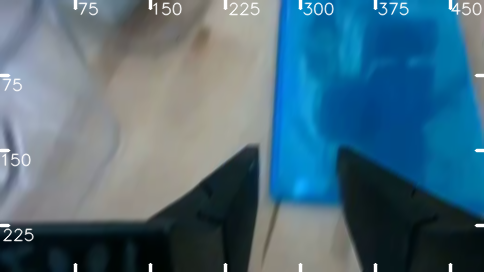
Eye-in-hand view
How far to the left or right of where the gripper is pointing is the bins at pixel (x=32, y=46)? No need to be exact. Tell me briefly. Best guess: 17 cm to the left.
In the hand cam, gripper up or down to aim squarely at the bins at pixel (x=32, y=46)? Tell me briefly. Up.
